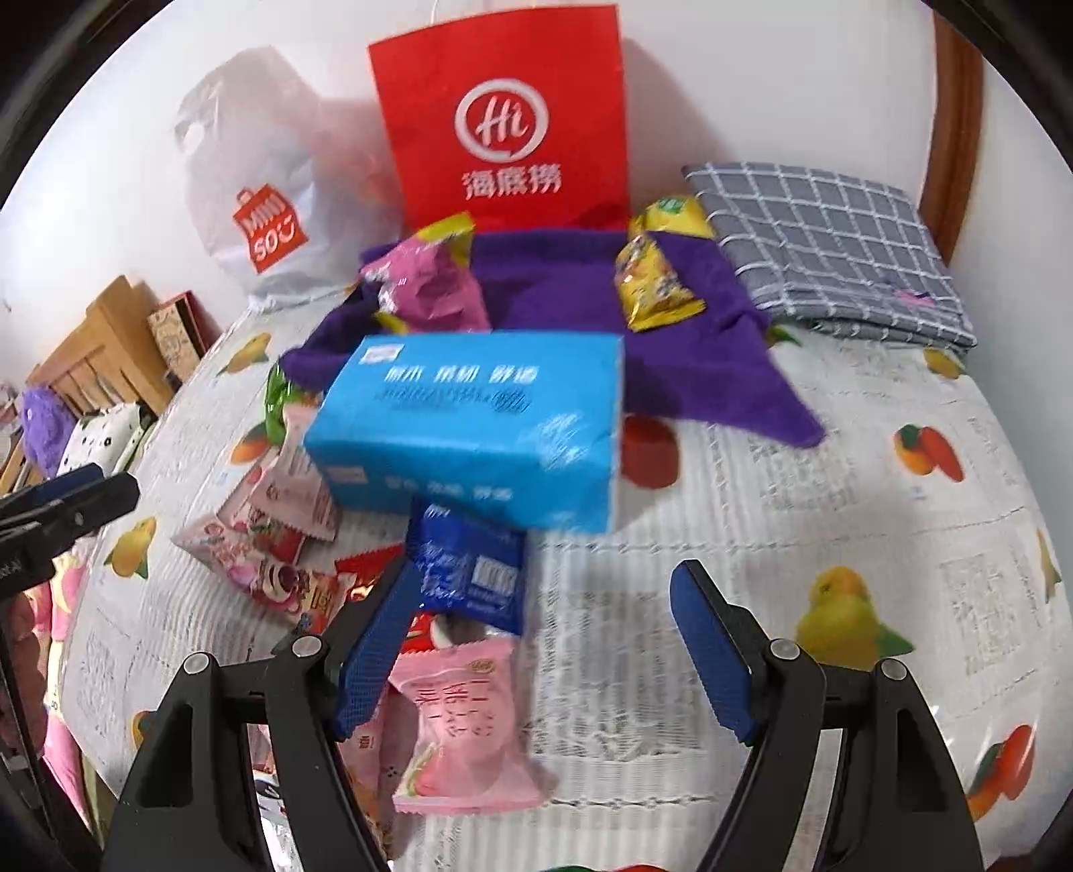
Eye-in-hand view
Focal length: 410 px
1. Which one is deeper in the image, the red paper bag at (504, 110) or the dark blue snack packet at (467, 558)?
the red paper bag
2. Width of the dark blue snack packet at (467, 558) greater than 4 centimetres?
yes
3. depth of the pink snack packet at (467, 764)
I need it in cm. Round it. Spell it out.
twelve centimetres
